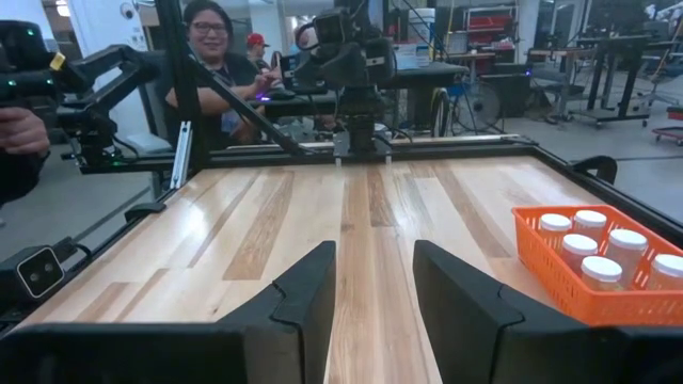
Q: Between the point at (x=380, y=303) and the point at (x=544, y=34), which is nearer the lens?
A: The point at (x=380, y=303).
Q: Between the point at (x=304, y=348) and the point at (x=505, y=175), which is nearer the lens?
A: The point at (x=304, y=348).
Q: Between the point at (x=492, y=348) and the point at (x=610, y=22), which is nearer the lens?
A: The point at (x=492, y=348).
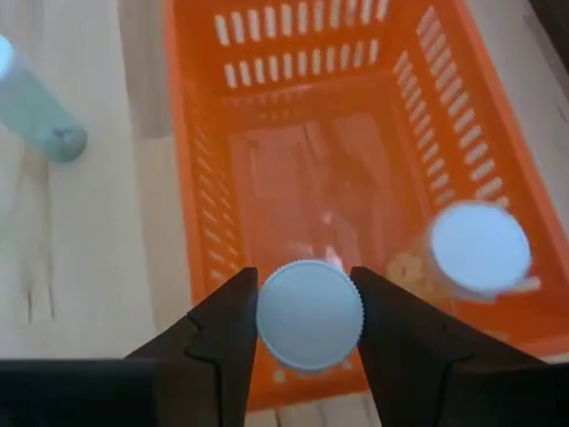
Q: Between the point at (x=522, y=151) and the point at (x=433, y=373), which is nearer the lens?
A: The point at (x=433, y=373).
Q: Between the point at (x=70, y=23) and the point at (x=293, y=355), which is nearer the lens?
A: The point at (x=293, y=355).
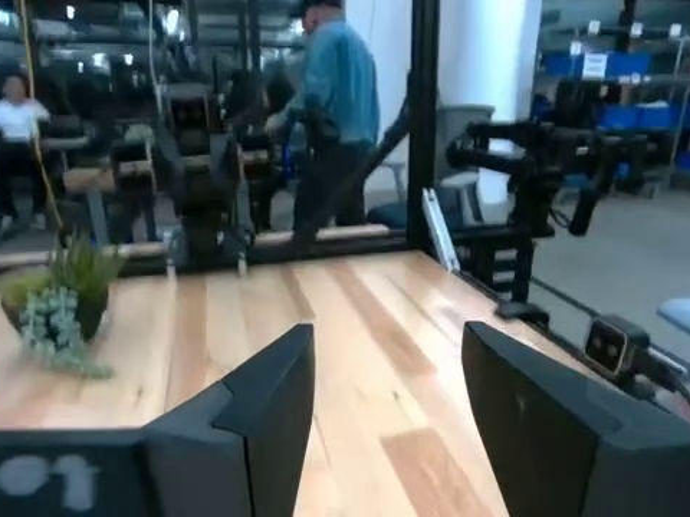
Q: Between the point at (x=214, y=341) and the point at (x=467, y=241), which is nearer the lens?
A: The point at (x=214, y=341).
Q: Between the point at (x=582, y=40) and the point at (x=167, y=127), which is nearer the lens?
A: The point at (x=167, y=127).
